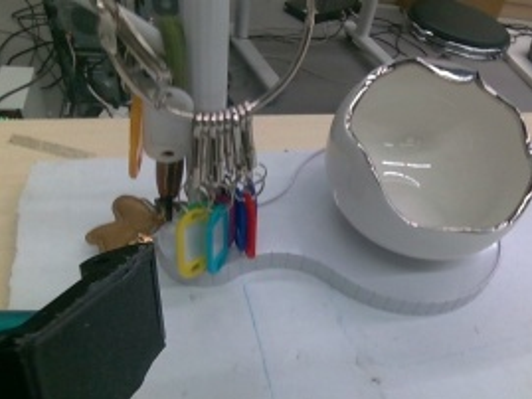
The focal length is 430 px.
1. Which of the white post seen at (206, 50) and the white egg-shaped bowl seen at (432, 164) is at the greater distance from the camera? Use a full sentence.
Seen from the camera, of the white post seen at (206, 50) and the white egg-shaped bowl seen at (432, 164) the further one is the white egg-shaped bowl.
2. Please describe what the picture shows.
The picture shows a white bowl with a silvery rim on a curved base, beside a post and a metal ring from which colourful key tags hang, with a dark gripper part at the lower left.
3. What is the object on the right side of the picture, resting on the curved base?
It is a white, rounded bowl with a wavy, silver-coloured rim.
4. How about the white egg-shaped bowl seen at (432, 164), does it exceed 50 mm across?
yes
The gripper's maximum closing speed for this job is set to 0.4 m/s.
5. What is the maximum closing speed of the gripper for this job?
The maximum closing speed of the gripper is 0.4 m/s.
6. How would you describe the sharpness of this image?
Somewhat soft and grainy
